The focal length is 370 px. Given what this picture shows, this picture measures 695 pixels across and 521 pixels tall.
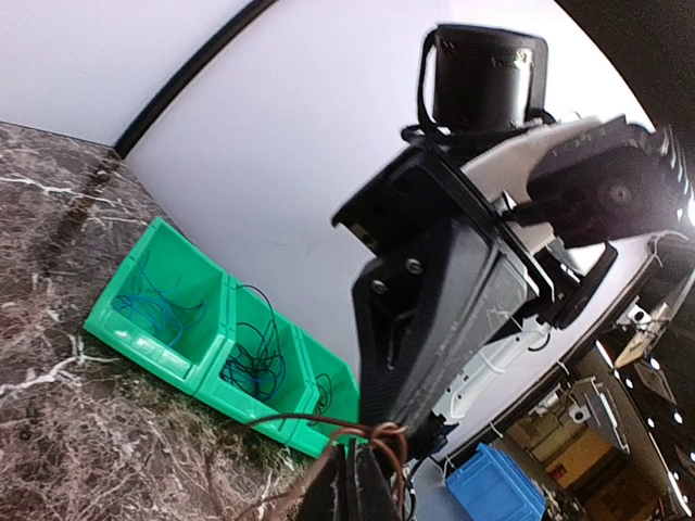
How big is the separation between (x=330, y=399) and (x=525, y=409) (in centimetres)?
48.0

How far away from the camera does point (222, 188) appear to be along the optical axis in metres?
0.719

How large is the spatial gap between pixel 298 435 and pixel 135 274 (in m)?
0.261

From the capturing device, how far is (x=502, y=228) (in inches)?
5.93

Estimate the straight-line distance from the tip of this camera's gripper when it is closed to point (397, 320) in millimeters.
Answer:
73

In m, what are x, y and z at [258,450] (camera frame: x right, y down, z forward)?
(-0.087, 0.207, 0.368)

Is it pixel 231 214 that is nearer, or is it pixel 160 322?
pixel 160 322

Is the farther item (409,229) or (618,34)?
(618,34)

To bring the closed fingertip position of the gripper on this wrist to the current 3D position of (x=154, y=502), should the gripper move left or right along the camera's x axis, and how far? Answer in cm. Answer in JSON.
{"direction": "left", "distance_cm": 14.1}

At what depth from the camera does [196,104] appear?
70.6 cm

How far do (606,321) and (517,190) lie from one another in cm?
77.6

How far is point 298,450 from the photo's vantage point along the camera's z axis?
16.68 inches

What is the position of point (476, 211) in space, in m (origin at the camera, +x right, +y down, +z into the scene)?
(0.054, -0.020, 0.139)

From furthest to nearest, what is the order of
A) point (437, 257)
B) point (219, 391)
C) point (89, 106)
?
point (89, 106) > point (219, 391) > point (437, 257)

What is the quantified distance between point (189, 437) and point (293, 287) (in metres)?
0.443

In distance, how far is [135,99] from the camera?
2.063 ft

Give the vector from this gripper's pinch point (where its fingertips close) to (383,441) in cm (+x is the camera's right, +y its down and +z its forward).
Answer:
(1.1, 0.0, 1.1)

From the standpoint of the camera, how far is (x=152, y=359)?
11.71 inches

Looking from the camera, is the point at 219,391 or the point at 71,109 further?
the point at 71,109

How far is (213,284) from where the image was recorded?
446mm

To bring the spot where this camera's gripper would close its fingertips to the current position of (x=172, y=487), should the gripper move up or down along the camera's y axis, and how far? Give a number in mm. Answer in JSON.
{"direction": "down", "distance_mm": 128}

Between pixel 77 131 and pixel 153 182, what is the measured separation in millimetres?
212

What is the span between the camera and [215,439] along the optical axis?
33.0 centimetres

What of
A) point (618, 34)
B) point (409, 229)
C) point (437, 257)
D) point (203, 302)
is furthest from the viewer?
point (618, 34)

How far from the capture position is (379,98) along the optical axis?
677 millimetres

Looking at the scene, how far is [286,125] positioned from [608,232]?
676mm

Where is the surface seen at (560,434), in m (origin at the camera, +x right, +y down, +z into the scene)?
(2.841, 2.203, 3.819)
